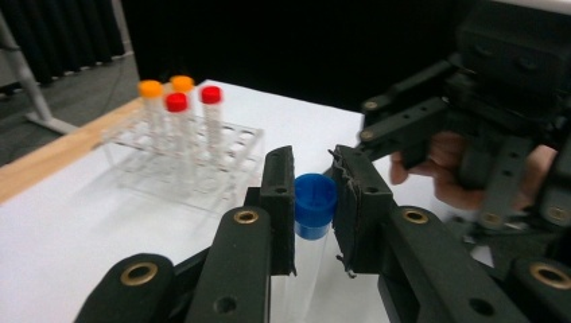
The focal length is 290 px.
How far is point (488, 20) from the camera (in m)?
0.135
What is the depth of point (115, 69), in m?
2.206
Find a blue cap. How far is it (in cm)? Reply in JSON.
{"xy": [315, 190], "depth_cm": 8.6}
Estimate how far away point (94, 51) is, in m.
2.163
